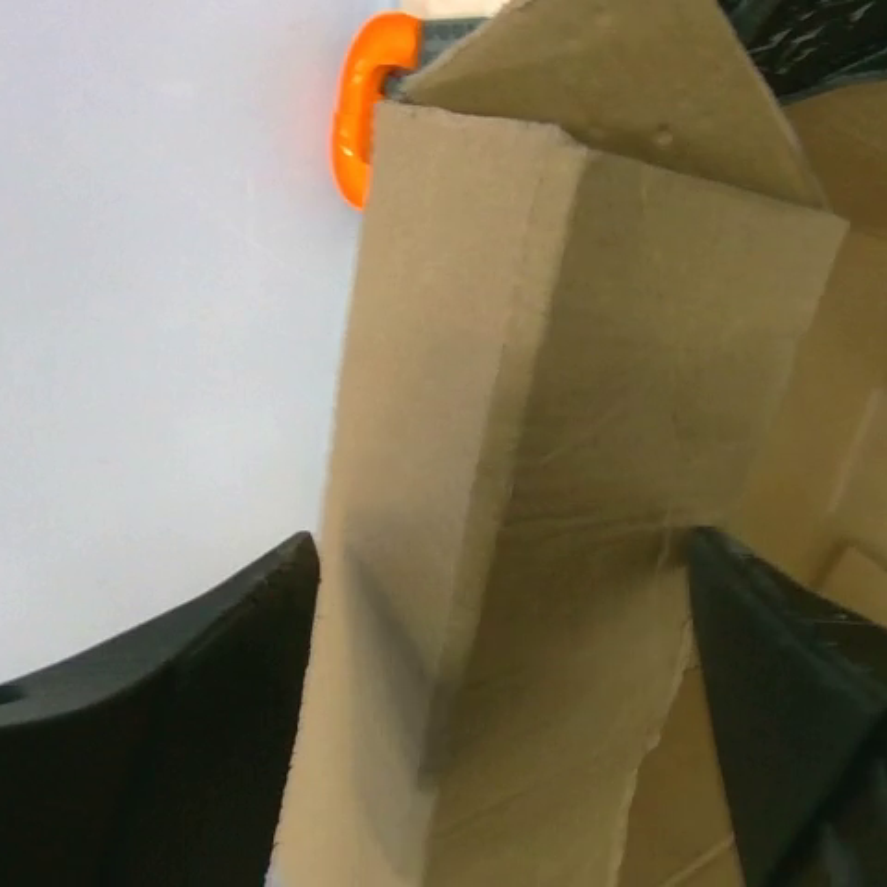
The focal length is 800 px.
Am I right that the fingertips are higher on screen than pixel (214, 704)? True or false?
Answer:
true
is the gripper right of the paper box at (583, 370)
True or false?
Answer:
false
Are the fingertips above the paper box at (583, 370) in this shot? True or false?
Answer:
false
